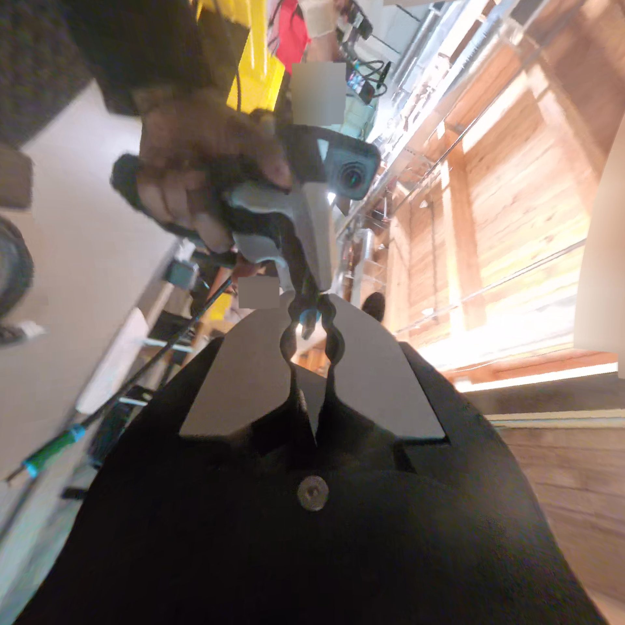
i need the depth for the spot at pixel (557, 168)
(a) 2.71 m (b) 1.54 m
a
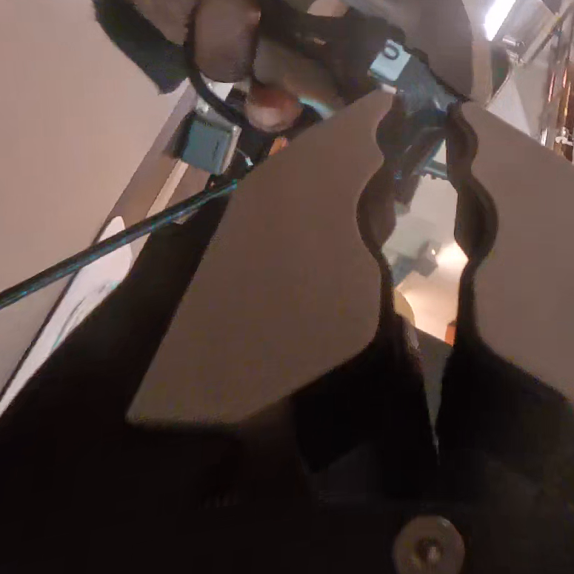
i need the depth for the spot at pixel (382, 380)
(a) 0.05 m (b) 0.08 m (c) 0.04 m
b
